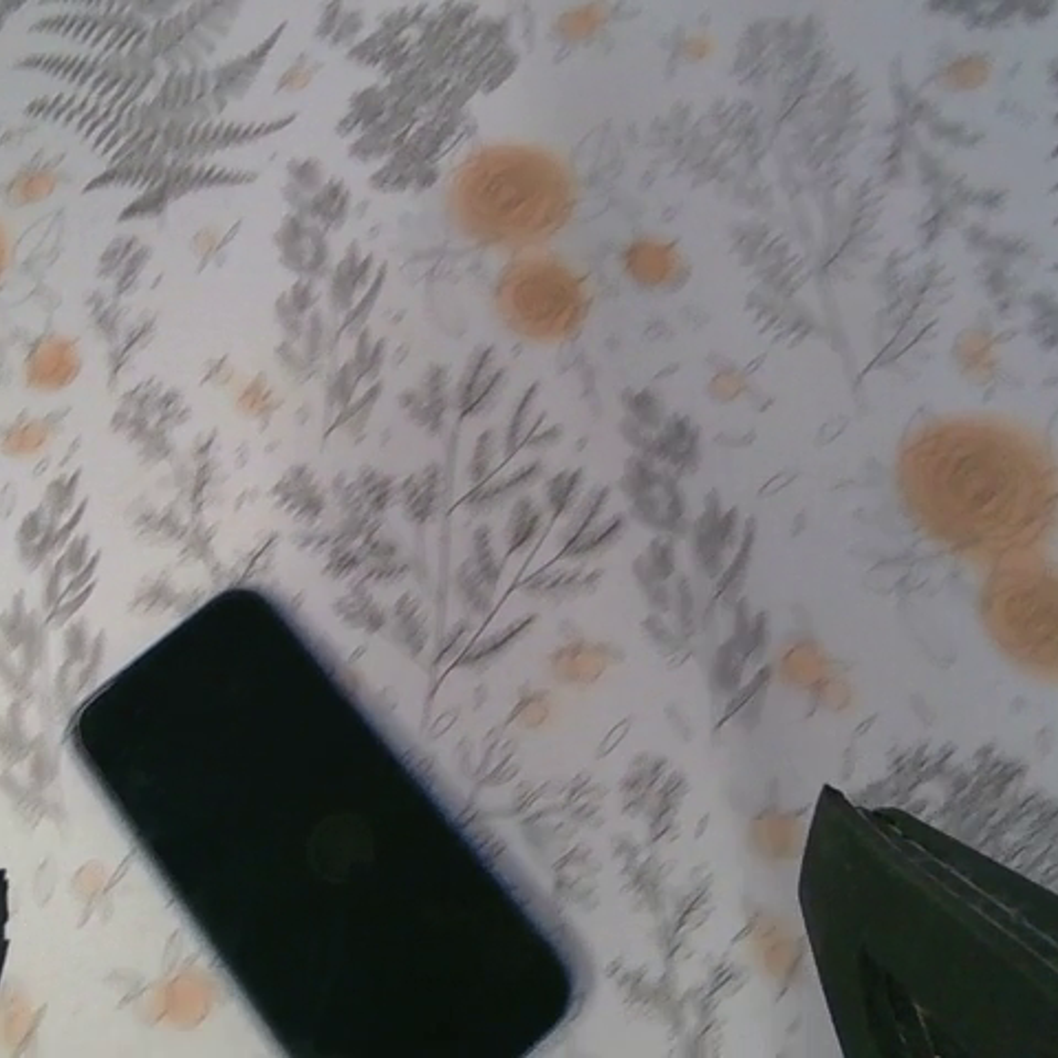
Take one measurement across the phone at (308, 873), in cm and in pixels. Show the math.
Real size ~ 6.7 cm
Edges: (217, 949), (416, 785)
Size in pixels = sqrt((416 - 217)**2 + (949 - 785)**2) = 258 px
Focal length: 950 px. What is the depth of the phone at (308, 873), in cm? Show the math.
Depth = focal length * real size / size in pixels = 950 * 6.7 / 258 = 24.7 cm
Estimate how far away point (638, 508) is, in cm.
28.4
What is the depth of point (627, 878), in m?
0.253
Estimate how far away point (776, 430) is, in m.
0.288
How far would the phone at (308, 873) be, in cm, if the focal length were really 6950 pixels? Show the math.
Depth = focal length * real size / size in pixels = 6950 * 6.7 / 258 = 180.5 cm
